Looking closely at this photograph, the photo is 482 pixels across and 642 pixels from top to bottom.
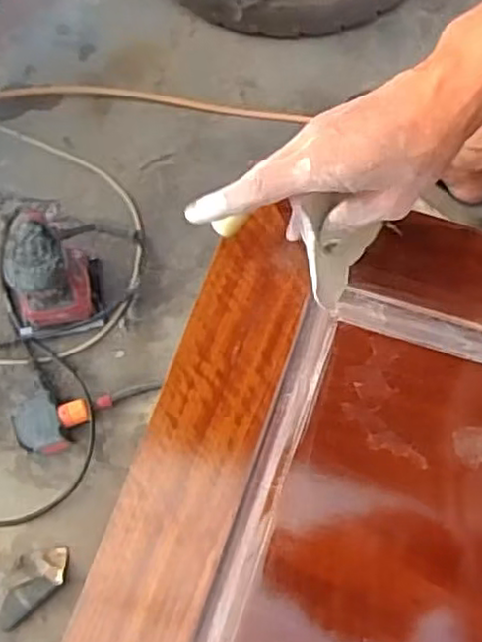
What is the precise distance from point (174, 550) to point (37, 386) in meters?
0.508

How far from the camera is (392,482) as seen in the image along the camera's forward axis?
94.7 centimetres

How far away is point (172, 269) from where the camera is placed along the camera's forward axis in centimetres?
95.9

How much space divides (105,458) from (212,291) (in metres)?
0.460

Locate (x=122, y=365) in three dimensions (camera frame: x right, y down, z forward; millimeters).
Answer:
(-158, 67, 912)

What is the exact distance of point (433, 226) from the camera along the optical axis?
1.634 feet

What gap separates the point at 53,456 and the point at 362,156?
64.1cm

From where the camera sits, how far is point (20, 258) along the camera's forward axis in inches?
33.27

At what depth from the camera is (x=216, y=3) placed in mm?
1015

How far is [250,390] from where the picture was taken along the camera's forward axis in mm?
465

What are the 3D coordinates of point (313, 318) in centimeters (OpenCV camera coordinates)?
(5.4, 0.1, 48.1)

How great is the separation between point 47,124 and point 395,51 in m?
0.529

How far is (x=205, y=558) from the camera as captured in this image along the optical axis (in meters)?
0.422

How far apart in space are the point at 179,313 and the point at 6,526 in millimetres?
357

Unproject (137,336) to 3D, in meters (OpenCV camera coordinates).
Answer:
(-0.139, 0.027, 0.929)

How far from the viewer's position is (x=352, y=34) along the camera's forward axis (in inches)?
41.00

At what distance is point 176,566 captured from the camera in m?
0.421
